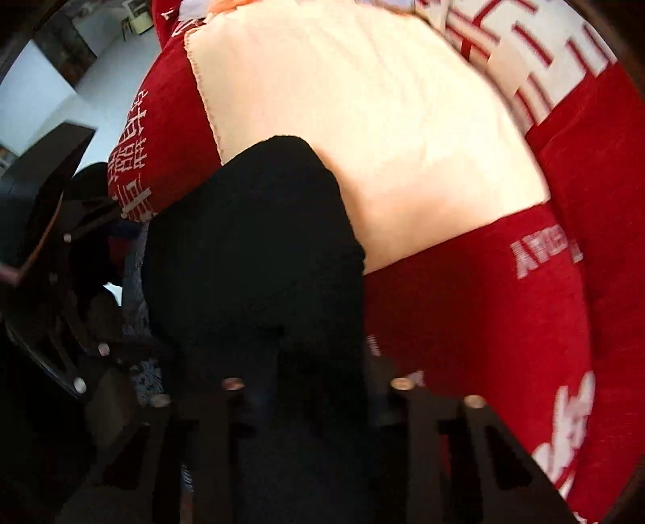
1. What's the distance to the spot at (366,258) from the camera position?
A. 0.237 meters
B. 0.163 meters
B
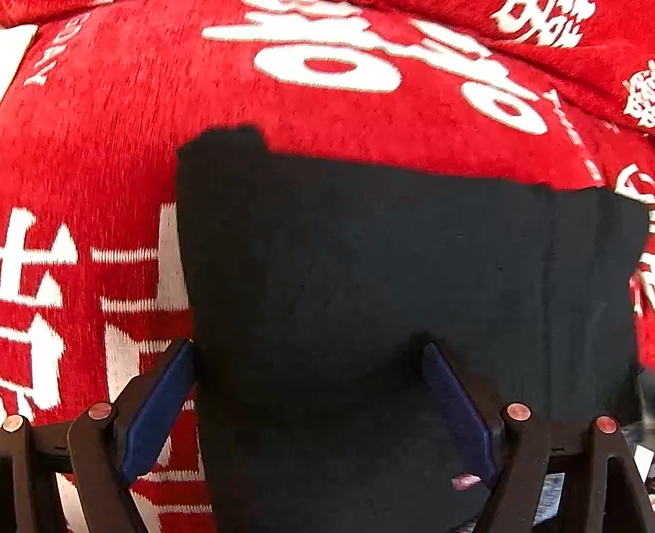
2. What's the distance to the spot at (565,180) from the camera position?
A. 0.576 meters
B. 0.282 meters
B
